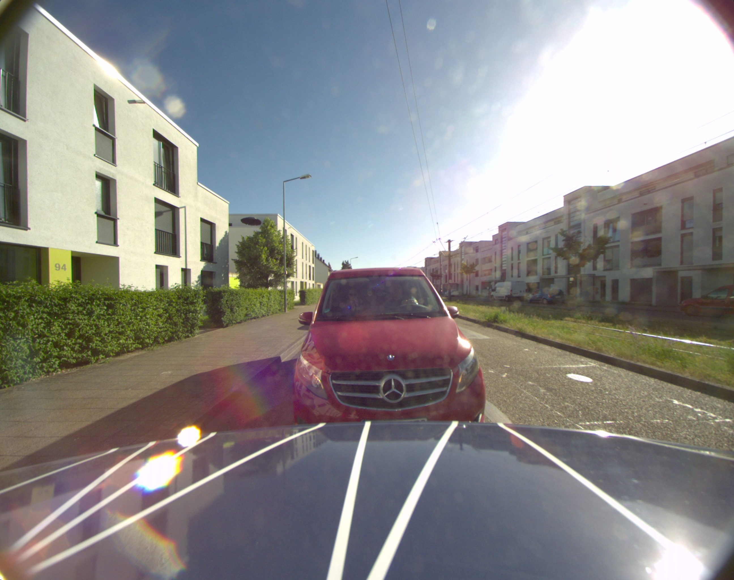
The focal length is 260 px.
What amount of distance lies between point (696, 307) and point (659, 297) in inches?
289

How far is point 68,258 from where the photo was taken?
772 centimetres

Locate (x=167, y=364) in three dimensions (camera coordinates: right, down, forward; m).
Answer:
(-4.29, 1.52, 5.51)

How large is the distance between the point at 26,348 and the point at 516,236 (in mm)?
52538

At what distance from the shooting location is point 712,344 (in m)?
7.14

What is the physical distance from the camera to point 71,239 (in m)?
7.73

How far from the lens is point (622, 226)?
25356 mm

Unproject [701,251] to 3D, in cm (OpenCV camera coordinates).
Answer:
(2511, -312, 1943)

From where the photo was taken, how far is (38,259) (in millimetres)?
7083

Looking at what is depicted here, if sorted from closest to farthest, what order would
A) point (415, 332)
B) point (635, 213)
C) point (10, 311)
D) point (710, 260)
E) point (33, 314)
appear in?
1. point (415, 332)
2. point (10, 311)
3. point (33, 314)
4. point (710, 260)
5. point (635, 213)

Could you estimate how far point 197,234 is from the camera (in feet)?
44.6

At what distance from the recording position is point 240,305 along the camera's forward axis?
35.3 ft

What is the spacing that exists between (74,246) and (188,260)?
4.99 meters

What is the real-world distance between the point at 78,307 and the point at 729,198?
33.9 meters

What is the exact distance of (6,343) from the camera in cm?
369

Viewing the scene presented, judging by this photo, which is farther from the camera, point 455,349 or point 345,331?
point 345,331

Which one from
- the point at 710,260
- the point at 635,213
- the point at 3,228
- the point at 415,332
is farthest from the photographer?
the point at 635,213

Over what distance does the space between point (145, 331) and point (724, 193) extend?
3372 cm

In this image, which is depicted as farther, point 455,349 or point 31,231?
point 31,231

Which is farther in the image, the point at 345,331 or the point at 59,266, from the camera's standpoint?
the point at 59,266

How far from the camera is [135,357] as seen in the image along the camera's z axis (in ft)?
20.0

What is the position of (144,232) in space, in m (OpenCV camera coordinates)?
(-8.97, -2.41, 10.34)

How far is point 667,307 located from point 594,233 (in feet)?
40.0
